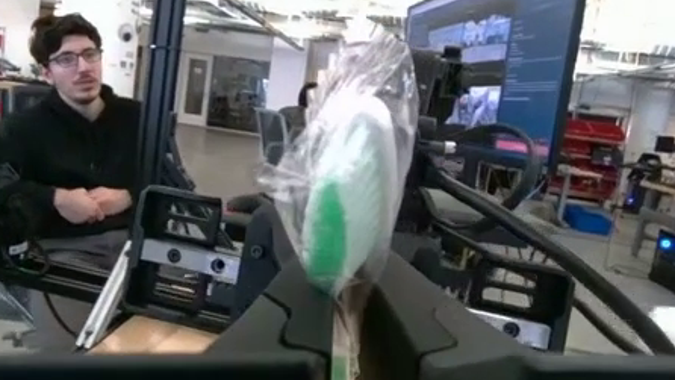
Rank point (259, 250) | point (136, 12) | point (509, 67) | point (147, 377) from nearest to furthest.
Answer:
1. point (147, 377)
2. point (259, 250)
3. point (509, 67)
4. point (136, 12)

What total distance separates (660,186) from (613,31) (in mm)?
1663

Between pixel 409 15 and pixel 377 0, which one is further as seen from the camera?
pixel 377 0

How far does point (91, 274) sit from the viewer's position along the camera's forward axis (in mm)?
752

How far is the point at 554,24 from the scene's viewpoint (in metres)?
0.935

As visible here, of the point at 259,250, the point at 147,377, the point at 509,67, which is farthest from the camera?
the point at 509,67

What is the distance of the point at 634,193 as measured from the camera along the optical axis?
5.636m

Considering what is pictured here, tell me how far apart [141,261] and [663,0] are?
6128 millimetres

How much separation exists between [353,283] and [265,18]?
5.266m

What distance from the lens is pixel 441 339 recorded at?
64mm

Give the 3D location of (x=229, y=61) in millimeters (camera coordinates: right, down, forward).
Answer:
(-1105, -1310, 4889)

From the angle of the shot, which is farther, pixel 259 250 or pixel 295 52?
pixel 295 52

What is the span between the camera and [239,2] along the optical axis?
4.909 metres

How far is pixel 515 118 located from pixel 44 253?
0.902 metres

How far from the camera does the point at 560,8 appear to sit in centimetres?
92.2

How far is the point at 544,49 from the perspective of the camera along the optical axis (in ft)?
3.136

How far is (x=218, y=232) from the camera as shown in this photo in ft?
0.705

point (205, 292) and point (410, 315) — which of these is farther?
point (205, 292)

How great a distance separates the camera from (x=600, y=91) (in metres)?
5.418

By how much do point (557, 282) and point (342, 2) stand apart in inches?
207.25

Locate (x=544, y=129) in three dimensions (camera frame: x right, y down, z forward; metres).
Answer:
(0.378, -0.113, 0.939)

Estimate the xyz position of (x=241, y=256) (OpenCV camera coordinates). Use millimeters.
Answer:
(-38, 26, 194)

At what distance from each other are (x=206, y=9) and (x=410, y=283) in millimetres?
5363
